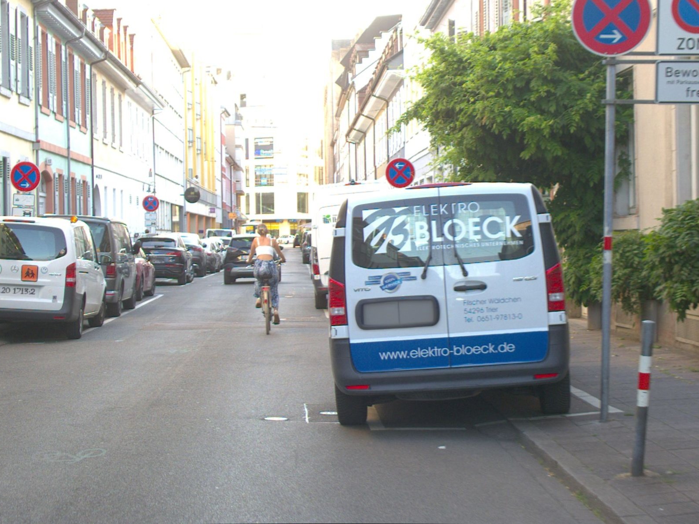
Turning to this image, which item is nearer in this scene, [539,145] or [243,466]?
[243,466]

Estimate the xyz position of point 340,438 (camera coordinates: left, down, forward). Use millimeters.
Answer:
(67, 1325, 11333)

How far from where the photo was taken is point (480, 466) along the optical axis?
10.1 m

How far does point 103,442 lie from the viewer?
11146 millimetres

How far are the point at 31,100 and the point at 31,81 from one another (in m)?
0.52

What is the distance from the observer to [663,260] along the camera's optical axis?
1493 centimetres

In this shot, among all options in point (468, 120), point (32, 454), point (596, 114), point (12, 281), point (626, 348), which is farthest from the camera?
point (12, 281)

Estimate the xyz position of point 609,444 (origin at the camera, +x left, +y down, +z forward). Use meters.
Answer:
(-1.81, 1.27, 10.49)

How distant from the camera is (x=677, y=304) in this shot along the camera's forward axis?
17.7 m

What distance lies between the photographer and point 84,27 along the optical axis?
45754 mm

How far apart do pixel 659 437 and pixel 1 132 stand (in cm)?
2663

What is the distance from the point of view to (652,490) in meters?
8.60

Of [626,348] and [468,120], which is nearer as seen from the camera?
[626,348]

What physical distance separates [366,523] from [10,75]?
2967 centimetres

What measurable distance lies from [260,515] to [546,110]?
12293 mm

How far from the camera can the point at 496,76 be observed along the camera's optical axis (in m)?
19.7

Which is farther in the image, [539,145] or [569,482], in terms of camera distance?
[539,145]

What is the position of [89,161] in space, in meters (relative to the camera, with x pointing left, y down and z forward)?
(8.52, -3.29, 48.97)

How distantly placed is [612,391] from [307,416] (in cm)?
284

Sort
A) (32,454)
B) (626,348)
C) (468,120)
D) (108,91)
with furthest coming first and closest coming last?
(108,91) > (468,120) > (626,348) > (32,454)

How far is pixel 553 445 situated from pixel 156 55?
66201 millimetres

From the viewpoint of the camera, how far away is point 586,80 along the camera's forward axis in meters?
19.5

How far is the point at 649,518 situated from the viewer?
25.8ft
